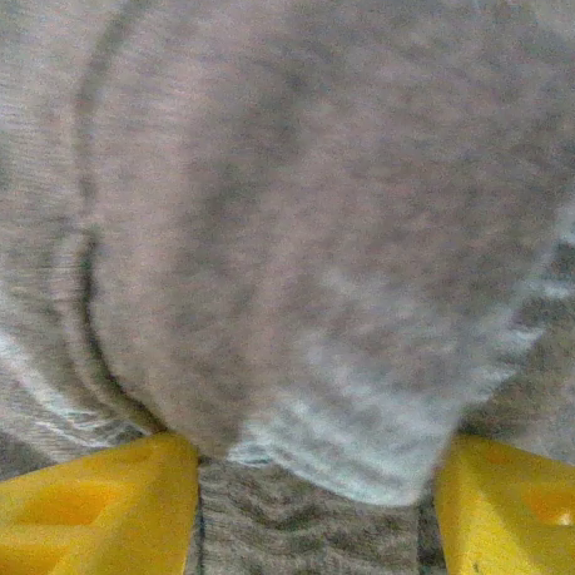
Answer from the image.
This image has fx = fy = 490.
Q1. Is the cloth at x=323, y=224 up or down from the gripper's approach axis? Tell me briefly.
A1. Go up.

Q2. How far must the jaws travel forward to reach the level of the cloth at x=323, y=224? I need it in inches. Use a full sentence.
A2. The gripper's remaining advance to be level with the cloth at x=323, y=224 is 0.2in.

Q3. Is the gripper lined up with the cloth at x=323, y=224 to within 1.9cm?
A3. nope

